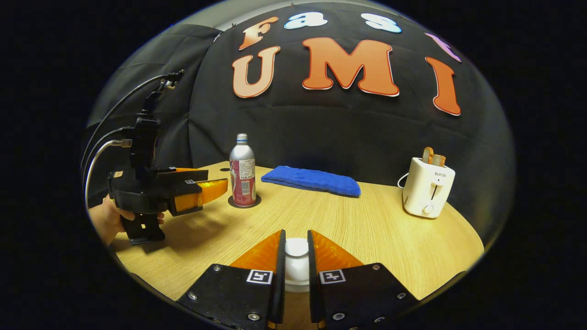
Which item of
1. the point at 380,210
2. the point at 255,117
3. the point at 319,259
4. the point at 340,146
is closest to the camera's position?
the point at 319,259

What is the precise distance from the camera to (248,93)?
638 millimetres

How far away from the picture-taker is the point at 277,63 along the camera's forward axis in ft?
1.69

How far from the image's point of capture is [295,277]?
3.18 inches

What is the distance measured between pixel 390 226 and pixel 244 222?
0.36 m

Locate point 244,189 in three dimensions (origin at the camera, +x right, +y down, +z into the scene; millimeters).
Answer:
(-132, 60, 364)

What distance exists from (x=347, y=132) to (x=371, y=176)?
0.23 metres

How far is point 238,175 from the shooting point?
349 mm

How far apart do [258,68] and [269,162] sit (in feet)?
1.91

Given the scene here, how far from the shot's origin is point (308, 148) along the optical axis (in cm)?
63.6

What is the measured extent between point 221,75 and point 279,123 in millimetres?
579

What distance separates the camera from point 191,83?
0.69 metres

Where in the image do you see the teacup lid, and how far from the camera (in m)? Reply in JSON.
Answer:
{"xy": [296, 247], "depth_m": 0.115}

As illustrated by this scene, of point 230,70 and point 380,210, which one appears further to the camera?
point 230,70

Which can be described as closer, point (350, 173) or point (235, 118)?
point (350, 173)

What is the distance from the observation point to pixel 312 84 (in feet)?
1.69

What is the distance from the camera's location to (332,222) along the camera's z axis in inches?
12.90

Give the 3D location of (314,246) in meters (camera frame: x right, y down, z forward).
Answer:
(0.018, 0.078, 0.112)
